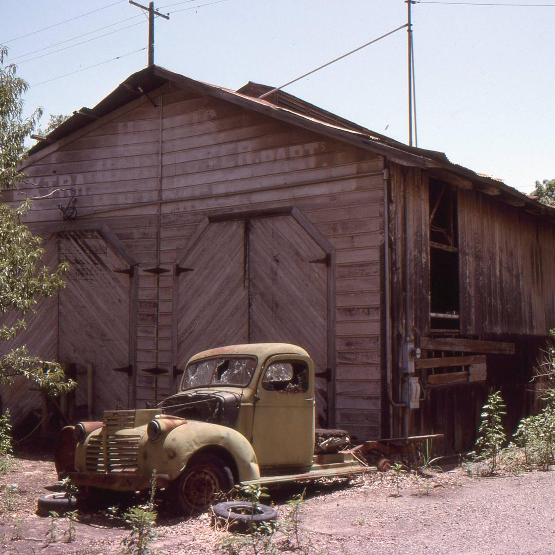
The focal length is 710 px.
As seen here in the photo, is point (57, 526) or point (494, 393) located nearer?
point (57, 526)

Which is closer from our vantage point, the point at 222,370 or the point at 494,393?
the point at 222,370

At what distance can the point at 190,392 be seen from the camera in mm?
8055

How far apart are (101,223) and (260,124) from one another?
365 centimetres

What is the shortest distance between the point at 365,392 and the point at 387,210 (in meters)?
2.61

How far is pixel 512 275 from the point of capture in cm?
1368

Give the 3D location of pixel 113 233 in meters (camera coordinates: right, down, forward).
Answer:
(-2.99, -0.80, 12.89)

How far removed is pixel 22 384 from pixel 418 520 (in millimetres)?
9068

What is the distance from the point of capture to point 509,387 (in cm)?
1330

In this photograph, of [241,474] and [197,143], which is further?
[197,143]

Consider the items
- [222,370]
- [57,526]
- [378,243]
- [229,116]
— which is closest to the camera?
[57,526]

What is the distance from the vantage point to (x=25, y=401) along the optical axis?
43.0 ft

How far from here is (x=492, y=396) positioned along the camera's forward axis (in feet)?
31.5

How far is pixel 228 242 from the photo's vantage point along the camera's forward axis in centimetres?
1153

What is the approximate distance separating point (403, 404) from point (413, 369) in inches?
20.5

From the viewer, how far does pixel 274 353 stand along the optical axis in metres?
8.06

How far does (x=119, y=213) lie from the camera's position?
12891 millimetres

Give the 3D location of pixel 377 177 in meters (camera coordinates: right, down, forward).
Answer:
(1.45, -1.44, 10.20)

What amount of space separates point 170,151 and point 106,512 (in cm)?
725

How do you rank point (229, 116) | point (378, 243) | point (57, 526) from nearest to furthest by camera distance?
point (57, 526)
point (378, 243)
point (229, 116)

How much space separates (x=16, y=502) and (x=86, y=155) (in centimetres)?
780

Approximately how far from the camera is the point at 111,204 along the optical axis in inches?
512

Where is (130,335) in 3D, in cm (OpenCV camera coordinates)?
(-258, 101, 1238)
